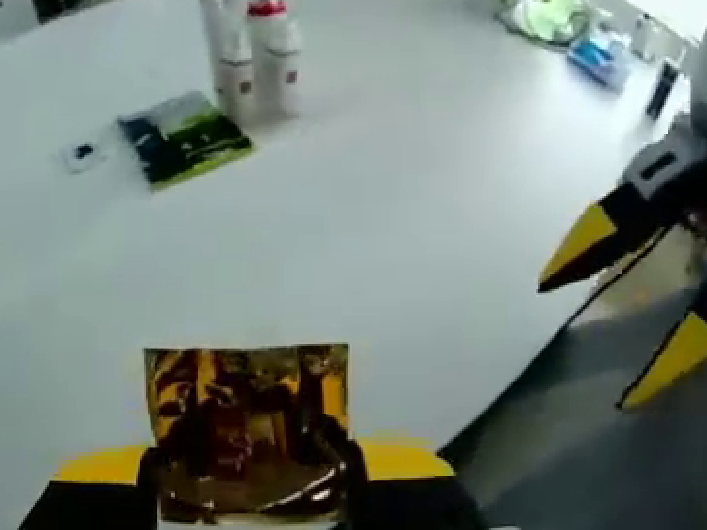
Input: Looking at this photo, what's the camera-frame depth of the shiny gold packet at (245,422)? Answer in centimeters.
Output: Looks like 11.2cm.
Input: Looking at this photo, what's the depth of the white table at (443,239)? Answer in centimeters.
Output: Looks like 36.2cm.
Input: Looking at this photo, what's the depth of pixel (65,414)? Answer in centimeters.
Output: Looks like 21.7cm.
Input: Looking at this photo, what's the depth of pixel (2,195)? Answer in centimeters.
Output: Looks like 32.5cm.
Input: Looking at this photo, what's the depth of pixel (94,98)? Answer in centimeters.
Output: Looks like 45.3cm.
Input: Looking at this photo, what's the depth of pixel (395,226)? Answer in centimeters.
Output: Looks like 36.4cm.
